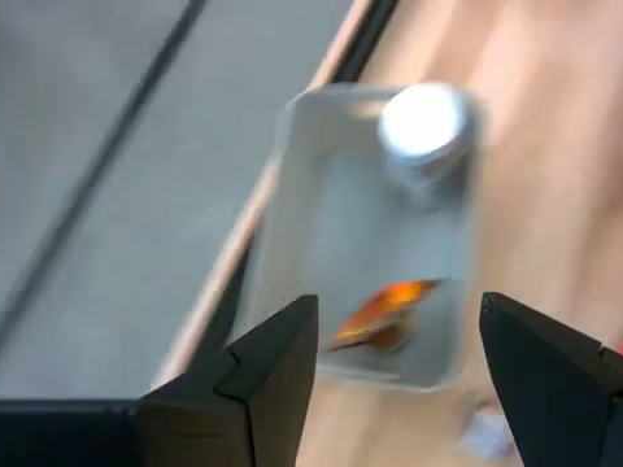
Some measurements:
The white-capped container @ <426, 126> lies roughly seventeen centimetres from the fingertips.
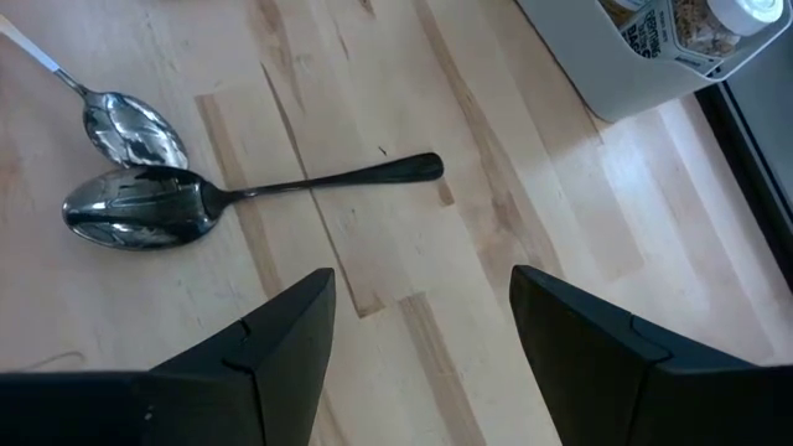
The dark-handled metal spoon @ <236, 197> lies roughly sixteen centimetres from the fingertips.
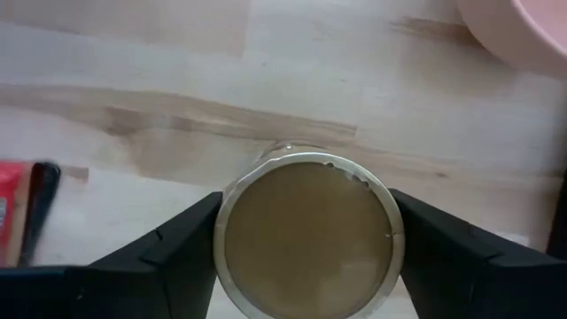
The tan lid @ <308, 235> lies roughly two centimetres from the fingertips.
